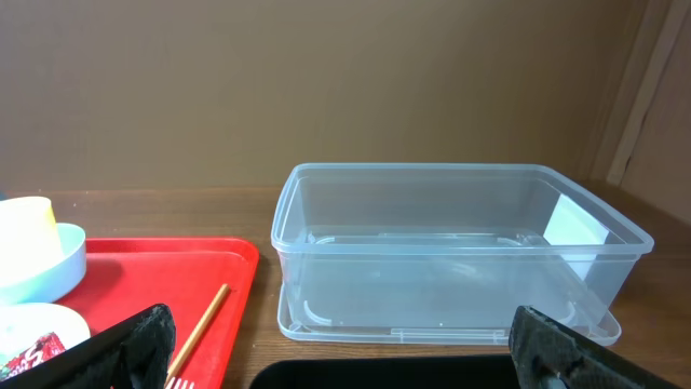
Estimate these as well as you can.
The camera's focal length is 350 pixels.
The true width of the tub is 28.7 cm.
